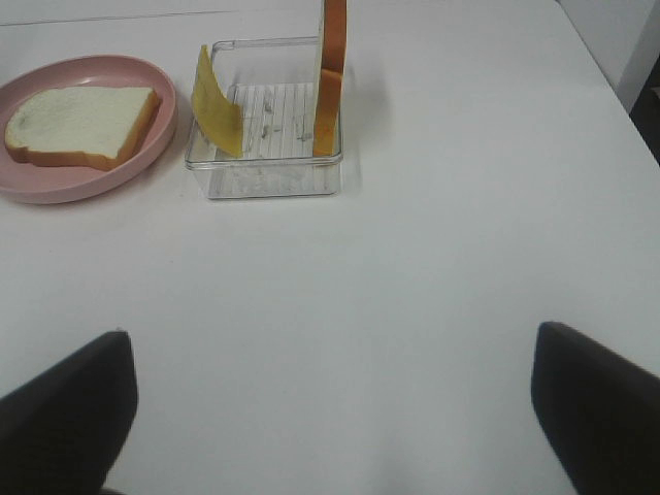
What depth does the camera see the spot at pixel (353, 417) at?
33.3 cm
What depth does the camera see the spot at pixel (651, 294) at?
37.7 cm
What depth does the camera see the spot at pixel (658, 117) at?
50.7 cm
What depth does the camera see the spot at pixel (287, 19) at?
65.8 cm
